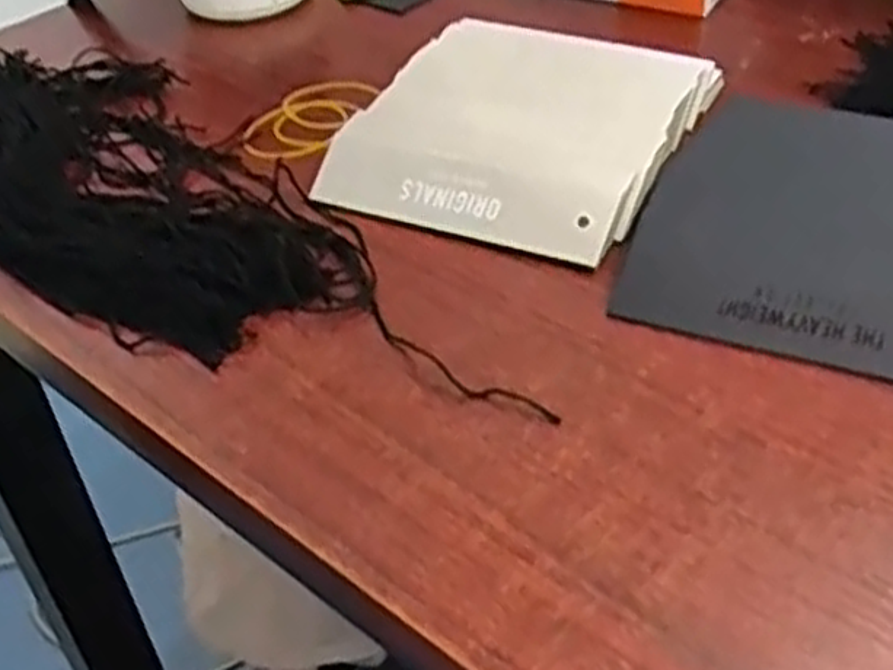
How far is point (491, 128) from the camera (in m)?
0.435
